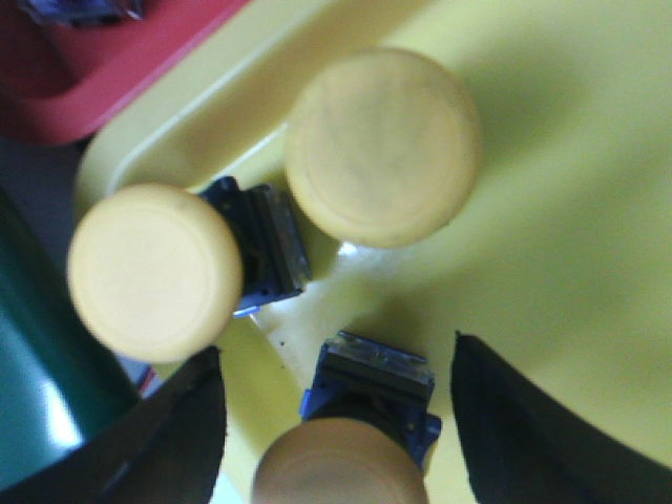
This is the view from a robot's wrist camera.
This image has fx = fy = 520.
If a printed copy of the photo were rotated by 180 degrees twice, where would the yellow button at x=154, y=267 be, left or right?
Left.
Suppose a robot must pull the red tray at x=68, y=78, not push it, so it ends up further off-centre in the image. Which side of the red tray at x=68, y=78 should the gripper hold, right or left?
Left.
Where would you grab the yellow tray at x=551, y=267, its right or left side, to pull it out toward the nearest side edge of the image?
Right.
